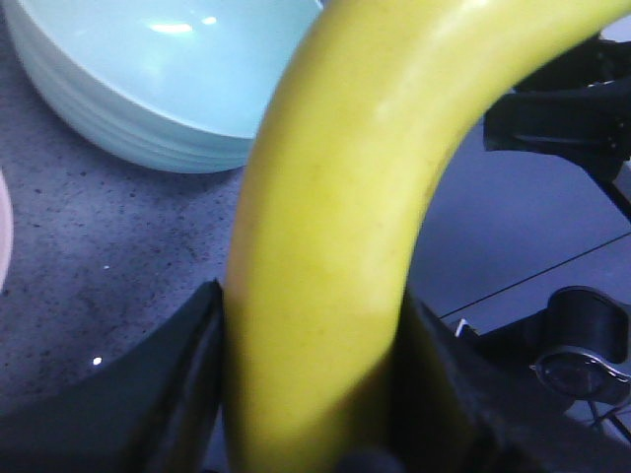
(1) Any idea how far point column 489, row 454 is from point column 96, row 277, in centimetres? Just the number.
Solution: 24.3
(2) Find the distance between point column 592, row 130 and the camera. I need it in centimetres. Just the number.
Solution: 25.4
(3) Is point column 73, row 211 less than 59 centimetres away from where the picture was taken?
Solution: yes
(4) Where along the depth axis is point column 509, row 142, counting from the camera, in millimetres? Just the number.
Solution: 275
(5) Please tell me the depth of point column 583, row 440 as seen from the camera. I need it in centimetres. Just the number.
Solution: 6.5
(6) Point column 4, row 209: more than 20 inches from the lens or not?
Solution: no
